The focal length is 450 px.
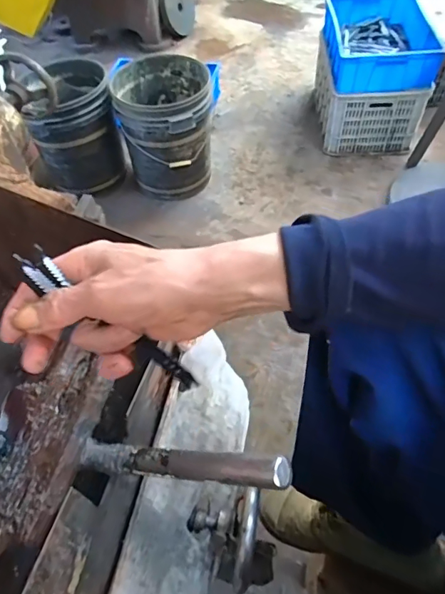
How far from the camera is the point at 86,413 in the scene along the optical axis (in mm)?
374

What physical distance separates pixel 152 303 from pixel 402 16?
7.116 feet

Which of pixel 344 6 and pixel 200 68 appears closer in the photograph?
pixel 200 68

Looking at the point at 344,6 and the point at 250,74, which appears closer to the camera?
the point at 344,6

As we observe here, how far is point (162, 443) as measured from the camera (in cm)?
46.1

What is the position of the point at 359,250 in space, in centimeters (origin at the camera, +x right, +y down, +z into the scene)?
(8.6, -3.0, 28.7)

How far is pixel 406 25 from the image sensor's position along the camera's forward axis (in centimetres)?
188.9

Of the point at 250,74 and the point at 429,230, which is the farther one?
the point at 250,74

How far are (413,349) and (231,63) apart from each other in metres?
2.44

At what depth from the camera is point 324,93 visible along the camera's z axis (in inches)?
79.16

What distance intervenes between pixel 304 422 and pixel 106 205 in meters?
1.60

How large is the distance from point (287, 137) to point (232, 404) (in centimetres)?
167.5

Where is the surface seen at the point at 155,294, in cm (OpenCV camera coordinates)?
(-4.0, -0.2, 26.6)

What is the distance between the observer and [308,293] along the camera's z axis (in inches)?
11.48

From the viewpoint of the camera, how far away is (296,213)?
5.791ft

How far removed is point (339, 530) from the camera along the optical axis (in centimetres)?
61.8

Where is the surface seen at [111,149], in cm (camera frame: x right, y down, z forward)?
(-43.6, -58.0, 170.4)

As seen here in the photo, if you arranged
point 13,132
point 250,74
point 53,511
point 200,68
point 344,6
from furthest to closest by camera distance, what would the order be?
point 250,74 → point 344,6 → point 200,68 → point 13,132 → point 53,511

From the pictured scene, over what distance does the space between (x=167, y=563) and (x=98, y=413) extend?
0.603ft

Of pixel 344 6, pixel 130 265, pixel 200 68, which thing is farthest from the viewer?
pixel 344 6

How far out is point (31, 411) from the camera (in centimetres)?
37.2

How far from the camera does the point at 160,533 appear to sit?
436 mm

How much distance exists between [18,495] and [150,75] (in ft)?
5.60
